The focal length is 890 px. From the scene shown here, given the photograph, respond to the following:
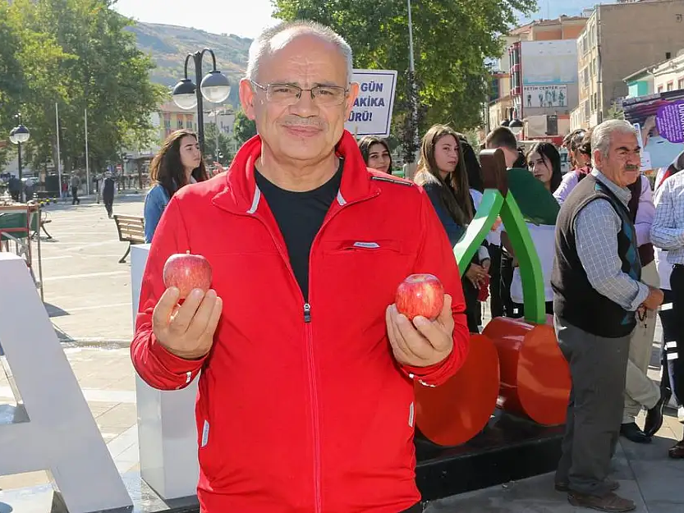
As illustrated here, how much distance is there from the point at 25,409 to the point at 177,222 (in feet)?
8.38

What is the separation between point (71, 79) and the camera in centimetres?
7605

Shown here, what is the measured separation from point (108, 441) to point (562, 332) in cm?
341

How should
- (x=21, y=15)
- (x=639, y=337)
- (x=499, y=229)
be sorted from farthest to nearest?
1. (x=21, y=15)
2. (x=499, y=229)
3. (x=639, y=337)

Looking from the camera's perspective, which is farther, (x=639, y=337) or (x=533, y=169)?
(x=533, y=169)

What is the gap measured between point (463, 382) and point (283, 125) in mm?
3149

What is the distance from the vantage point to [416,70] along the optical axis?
41237mm

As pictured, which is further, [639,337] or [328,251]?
[639,337]

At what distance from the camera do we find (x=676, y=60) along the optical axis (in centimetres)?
5402

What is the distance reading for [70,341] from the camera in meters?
10.4

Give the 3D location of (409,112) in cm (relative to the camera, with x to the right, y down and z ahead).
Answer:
(298, -637, 3956)

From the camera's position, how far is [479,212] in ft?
16.4

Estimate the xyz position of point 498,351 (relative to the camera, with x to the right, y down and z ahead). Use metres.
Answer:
(0.98, 0.60, 5.62)

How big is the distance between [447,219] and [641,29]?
2867 inches

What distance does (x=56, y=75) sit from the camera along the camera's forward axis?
228 feet

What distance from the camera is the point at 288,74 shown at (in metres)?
2.32

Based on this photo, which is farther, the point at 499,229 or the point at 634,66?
the point at 634,66

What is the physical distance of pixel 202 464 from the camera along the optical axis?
236 centimetres

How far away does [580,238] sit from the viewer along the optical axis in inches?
191

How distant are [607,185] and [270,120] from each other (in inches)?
120

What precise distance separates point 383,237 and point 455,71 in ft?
136

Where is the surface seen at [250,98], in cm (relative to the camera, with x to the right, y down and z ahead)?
(-25, -44, 246)

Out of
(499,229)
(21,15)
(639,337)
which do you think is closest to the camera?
(639,337)
